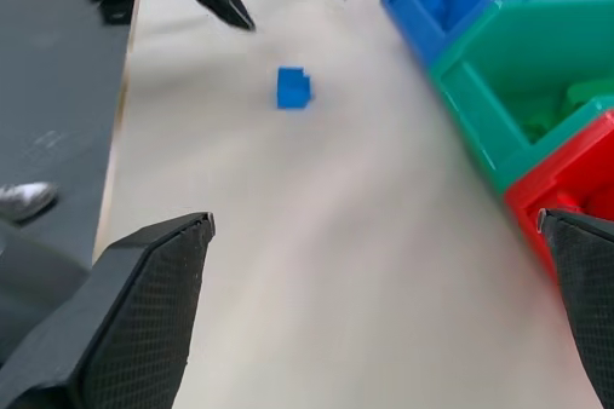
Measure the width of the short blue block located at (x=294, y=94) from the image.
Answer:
1 inch.
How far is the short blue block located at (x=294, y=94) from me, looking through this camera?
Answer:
13 inches.
